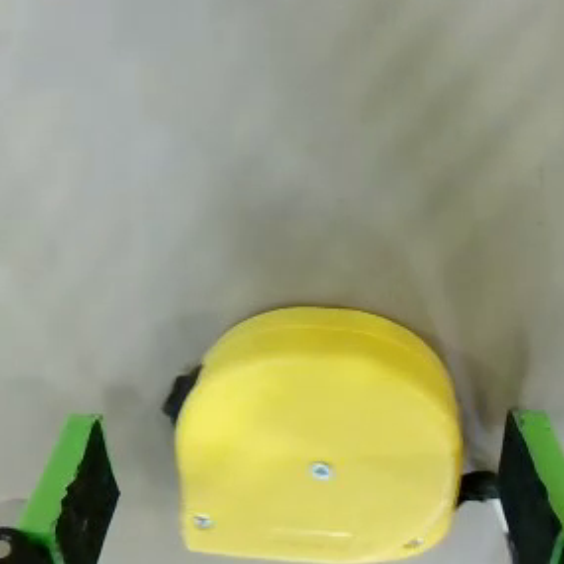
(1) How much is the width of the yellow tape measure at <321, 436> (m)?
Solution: Around 0.055 meters across.
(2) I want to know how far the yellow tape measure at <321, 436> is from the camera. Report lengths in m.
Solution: Looks like 0.130 meters.
